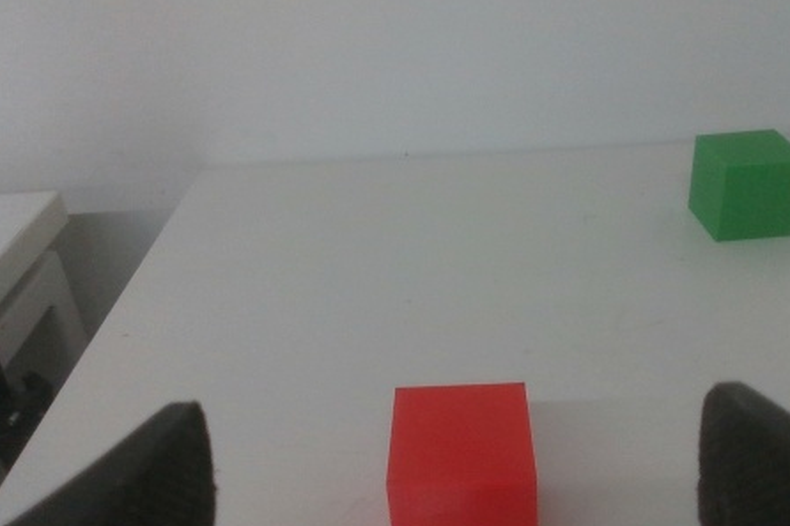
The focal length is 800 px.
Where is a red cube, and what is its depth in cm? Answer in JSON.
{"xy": [463, 461], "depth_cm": 26.6}
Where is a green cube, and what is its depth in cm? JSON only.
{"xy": [750, 165], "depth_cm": 47.5}
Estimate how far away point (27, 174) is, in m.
0.649
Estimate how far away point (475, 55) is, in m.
0.600
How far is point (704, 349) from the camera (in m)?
0.402
